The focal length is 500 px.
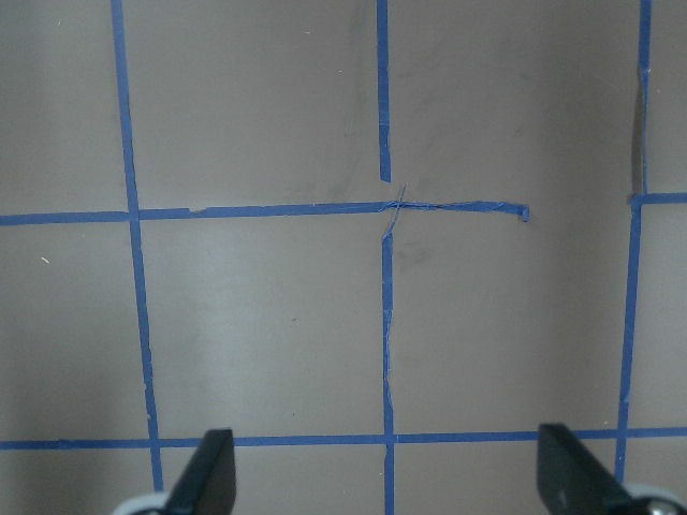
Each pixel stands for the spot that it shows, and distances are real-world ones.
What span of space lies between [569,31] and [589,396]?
349mm

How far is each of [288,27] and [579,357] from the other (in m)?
0.42

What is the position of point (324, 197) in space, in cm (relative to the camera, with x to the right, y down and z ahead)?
(-1.9, -5.8, 47.3)

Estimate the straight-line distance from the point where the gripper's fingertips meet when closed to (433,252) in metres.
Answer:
0.33

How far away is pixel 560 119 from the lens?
1.502 feet

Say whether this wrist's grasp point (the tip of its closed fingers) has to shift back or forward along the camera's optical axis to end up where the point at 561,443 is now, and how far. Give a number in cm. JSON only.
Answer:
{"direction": "back", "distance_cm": 2.9}

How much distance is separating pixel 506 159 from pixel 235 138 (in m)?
0.25

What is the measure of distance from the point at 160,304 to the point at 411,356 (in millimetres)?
254

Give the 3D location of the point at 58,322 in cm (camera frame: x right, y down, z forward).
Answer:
(-28.6, 6.3, 49.8)

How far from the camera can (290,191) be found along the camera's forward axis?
473 millimetres

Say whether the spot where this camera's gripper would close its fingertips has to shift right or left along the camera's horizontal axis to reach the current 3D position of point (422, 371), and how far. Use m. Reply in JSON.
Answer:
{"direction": "right", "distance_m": 0.065}

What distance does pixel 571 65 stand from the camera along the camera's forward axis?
0.45 m

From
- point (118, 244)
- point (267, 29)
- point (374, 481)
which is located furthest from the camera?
point (374, 481)

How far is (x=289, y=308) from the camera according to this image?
0.49 metres

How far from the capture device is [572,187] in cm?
46.7

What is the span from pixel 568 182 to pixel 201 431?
0.44 meters

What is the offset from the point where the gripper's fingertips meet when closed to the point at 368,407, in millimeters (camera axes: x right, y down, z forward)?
(12, 92, 344)

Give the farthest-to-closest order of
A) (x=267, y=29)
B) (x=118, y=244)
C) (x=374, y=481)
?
(x=374, y=481), (x=118, y=244), (x=267, y=29)

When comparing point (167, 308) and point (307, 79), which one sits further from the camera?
point (167, 308)

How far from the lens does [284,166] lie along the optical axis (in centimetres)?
47.0

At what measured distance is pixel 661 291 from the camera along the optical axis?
1.575ft

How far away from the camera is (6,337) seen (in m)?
0.50

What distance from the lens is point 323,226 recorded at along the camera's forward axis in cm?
47.8

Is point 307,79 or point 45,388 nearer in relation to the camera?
point 307,79

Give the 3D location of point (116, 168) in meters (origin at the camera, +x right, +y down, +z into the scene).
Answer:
(-0.217, -0.086, 0.473)

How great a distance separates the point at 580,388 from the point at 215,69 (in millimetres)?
468
